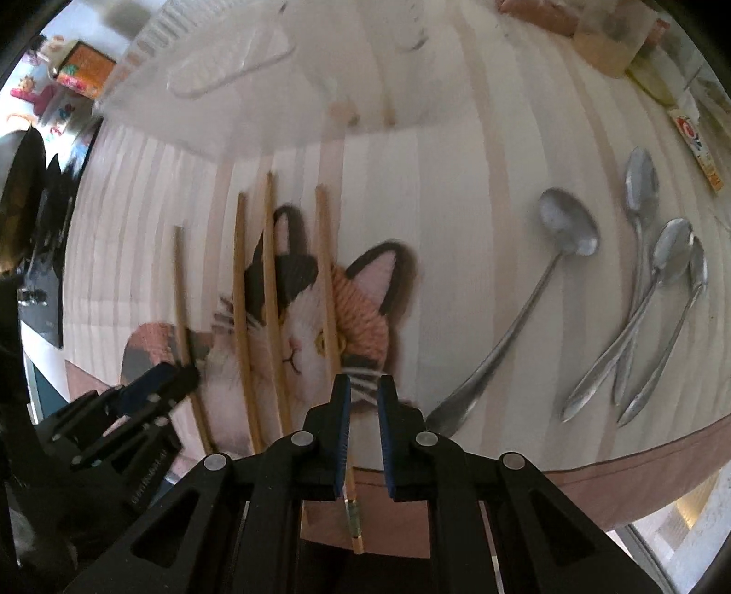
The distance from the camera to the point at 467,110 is 5 inches.
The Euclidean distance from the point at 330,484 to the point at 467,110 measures 7 inches.
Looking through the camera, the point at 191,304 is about 6 inches away.
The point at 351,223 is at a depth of 5 inches.
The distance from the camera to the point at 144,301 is 6 inches.
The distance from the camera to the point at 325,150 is 6 inches.
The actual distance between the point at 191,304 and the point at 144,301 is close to 2 inches.
